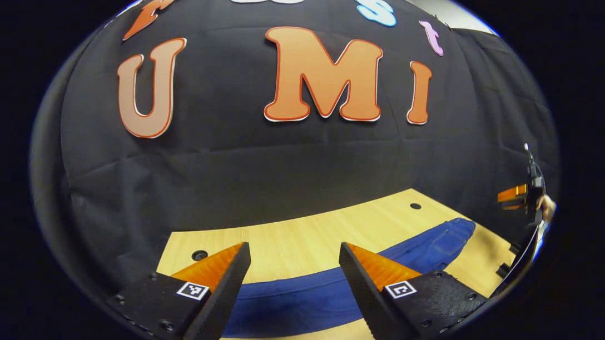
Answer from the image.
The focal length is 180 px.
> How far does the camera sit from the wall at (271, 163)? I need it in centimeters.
23.0
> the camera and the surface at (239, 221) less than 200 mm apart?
No
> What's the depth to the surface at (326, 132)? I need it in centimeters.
23.3
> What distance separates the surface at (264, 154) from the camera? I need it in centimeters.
22.1
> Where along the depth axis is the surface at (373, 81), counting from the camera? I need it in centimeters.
20.9
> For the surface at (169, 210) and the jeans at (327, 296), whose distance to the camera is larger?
surface at (169, 210)
